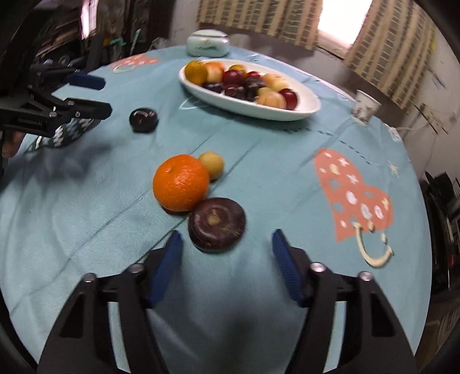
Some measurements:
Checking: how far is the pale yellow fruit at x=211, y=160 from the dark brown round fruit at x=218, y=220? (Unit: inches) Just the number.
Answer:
2.1
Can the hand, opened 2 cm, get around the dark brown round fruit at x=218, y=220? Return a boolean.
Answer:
false
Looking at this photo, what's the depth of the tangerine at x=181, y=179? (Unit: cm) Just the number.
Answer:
12.0
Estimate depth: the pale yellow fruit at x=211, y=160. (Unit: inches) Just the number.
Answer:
5.8
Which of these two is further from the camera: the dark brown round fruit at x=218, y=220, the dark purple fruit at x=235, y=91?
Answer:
dark purple fruit
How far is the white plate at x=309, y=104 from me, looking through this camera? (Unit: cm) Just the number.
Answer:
26.5
